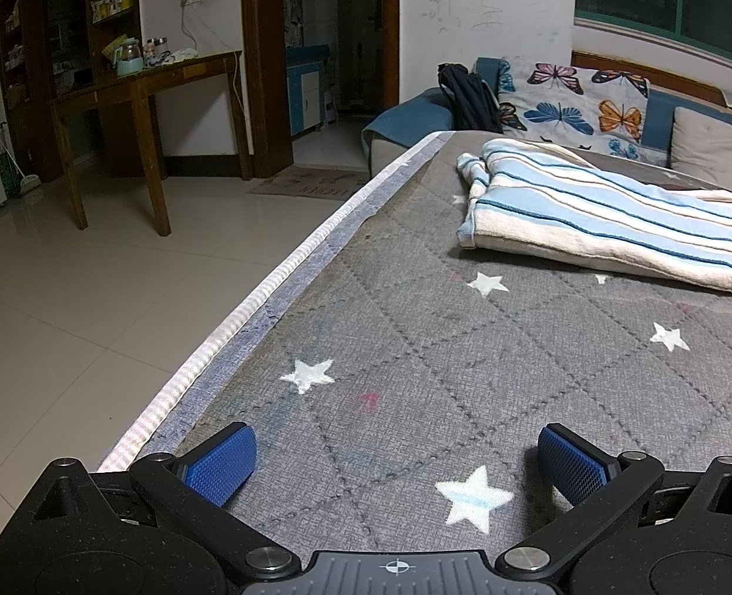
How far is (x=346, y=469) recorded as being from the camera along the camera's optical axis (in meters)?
0.149

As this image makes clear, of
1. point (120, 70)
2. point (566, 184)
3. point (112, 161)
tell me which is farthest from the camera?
point (112, 161)

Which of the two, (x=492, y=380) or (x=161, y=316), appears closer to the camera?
(x=492, y=380)

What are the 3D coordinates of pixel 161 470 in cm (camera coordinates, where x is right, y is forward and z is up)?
(-4.9, 9.1, -4.0)

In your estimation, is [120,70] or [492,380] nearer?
[492,380]

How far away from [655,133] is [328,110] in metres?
2.475

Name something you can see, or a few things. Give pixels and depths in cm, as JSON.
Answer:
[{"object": "garment", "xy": [634, 222], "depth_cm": 26.9}, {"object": "desk", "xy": [186, 72], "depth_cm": 177.9}]

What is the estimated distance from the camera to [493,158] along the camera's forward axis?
342mm

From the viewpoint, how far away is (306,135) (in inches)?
122.66

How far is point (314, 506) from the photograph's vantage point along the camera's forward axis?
0.448 feet

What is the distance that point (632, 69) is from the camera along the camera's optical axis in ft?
5.010

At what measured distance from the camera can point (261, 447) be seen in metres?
0.159

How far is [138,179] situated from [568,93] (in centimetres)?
259.4

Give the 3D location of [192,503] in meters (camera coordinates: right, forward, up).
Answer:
(-0.036, 0.079, -0.041)

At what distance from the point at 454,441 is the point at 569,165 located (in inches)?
11.48

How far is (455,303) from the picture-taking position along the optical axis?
0.230 meters

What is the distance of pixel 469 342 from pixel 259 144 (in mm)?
2418

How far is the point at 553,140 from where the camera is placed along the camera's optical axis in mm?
1474
